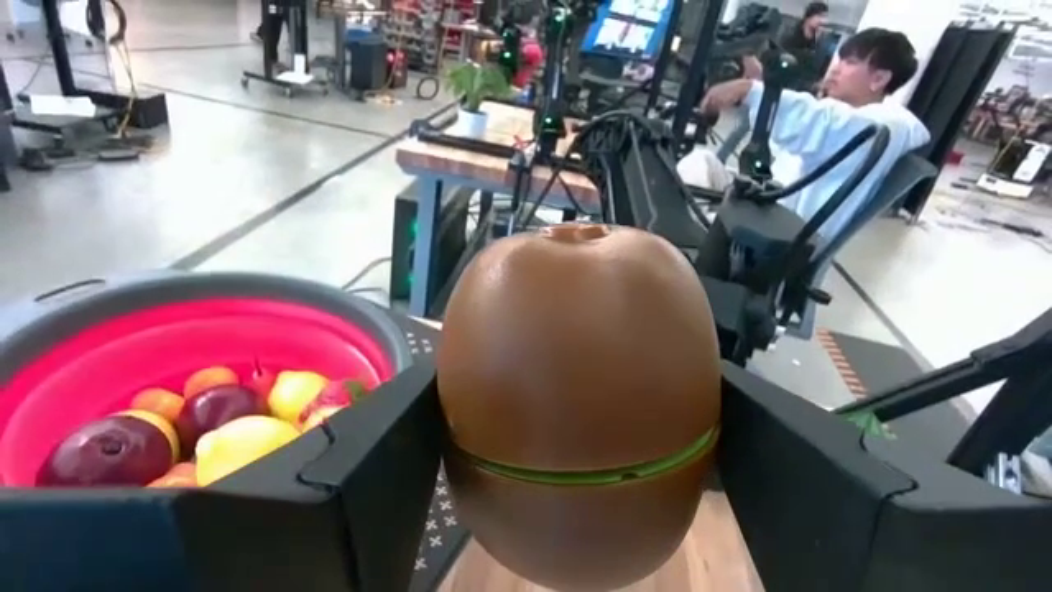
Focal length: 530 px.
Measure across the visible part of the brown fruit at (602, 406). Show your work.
Actual span ~ 4.6 cm
Edges: (442, 406), (719, 406)
Span in the image = 719 - 442 = 277 px
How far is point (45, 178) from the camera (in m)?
2.85
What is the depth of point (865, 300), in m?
3.18
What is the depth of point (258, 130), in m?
4.10
